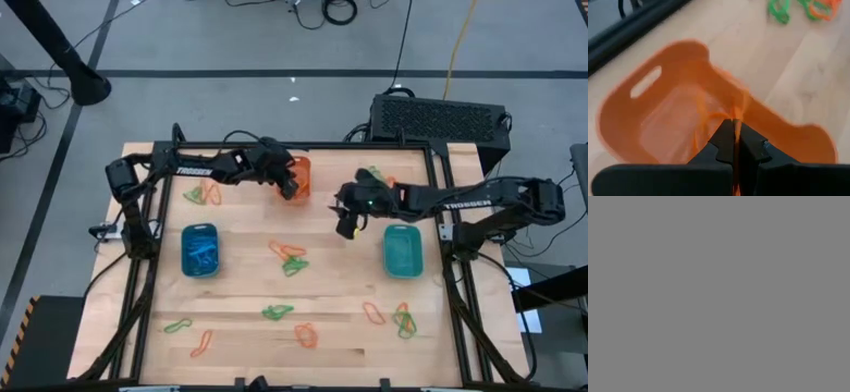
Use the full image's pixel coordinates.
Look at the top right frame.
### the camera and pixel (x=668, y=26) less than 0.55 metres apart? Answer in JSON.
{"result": true}

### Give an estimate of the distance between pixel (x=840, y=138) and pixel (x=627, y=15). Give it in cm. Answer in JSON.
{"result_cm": 27.5}

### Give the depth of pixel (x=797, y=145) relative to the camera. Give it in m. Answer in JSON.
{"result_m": 0.154}

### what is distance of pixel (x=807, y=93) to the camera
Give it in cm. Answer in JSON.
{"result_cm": 21.9}

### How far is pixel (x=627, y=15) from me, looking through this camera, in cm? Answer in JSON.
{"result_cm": 19.0}

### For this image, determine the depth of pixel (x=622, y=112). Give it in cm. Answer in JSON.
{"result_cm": 12.7}

